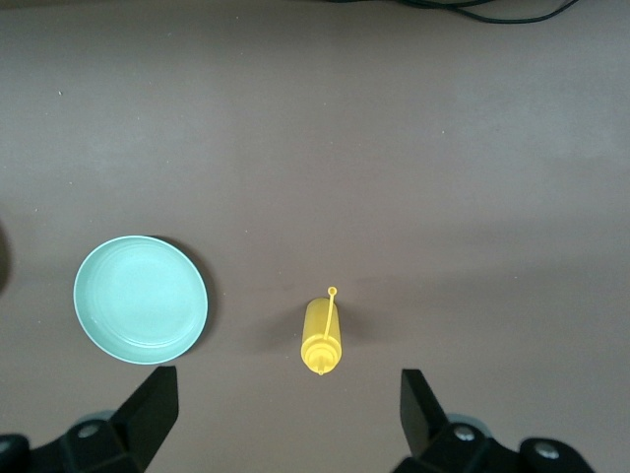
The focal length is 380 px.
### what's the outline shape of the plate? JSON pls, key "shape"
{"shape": "round"}

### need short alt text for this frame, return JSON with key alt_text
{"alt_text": "A mint-green plate and a small yellow squeeze bottle on a grey surface, with black gripper fingers at the bottom edge"}

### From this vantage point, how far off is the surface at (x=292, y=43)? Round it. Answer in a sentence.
The surface at (x=292, y=43) has a depth from the camera of 20 inches.

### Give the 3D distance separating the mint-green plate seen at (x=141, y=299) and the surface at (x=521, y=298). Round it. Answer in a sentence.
The distance of the mint-green plate seen at (x=141, y=299) from the surface at (x=521, y=298) is about 23 inches.

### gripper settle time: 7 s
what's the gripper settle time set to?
7 s

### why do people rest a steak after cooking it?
Resting lets the juices settle so less of them runs out when the steak is cut.

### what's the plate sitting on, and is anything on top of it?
The plate is sitting on a plain grey surface with nothing on top of it.

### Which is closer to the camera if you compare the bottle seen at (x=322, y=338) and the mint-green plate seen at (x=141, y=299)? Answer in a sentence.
Between the bottle seen at (x=322, y=338) and the mint-green plate seen at (x=141, y=299), the one more in the foreground is the bottle.

